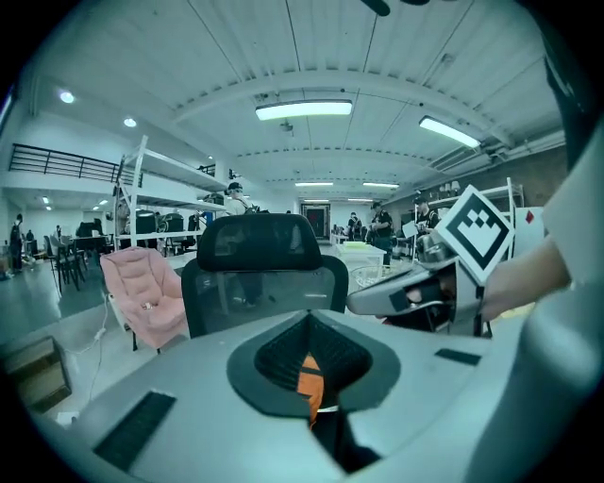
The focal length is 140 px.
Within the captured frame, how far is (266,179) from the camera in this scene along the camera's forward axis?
15.142 feet

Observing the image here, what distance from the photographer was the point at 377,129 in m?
2.062

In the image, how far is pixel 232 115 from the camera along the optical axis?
173.1cm

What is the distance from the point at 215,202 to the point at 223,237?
240.6 centimetres

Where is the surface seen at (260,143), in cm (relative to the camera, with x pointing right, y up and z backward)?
(-95.8, 207.8, -268.3)

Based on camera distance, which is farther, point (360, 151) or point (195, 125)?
point (360, 151)

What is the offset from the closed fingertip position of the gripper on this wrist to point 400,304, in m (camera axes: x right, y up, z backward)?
(0.091, -0.014, -0.013)

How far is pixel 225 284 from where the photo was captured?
0.391m

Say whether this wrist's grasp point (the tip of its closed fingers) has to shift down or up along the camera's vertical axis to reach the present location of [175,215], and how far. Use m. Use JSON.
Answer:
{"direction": "up", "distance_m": 0.363}

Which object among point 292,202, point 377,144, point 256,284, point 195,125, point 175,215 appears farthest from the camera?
point 292,202

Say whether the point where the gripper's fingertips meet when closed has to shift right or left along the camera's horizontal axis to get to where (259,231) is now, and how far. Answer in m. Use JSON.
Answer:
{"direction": "left", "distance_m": 0.141}

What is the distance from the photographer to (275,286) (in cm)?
41.7

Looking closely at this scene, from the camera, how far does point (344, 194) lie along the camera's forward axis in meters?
4.652

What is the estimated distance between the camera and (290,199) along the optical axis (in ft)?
15.666

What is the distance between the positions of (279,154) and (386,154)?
8.410ft

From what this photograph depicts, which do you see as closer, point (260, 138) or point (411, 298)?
point (411, 298)

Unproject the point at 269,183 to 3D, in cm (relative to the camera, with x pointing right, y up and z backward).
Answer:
(-119.3, 192.5, -463.8)

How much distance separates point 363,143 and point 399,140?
0.757m

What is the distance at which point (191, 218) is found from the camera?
331.3 centimetres

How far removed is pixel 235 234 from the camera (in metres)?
0.390

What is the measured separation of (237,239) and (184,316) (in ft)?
3.655

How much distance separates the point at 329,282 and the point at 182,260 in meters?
2.049

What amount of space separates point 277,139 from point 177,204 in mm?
2220

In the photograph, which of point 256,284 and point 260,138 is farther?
point 260,138

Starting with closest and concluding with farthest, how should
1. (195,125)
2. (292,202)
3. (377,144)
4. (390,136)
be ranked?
1. (195,125)
2. (390,136)
3. (377,144)
4. (292,202)

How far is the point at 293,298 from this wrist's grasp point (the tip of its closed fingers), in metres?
0.333

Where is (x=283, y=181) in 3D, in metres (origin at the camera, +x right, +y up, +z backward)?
(-0.694, 1.956, -4.590)
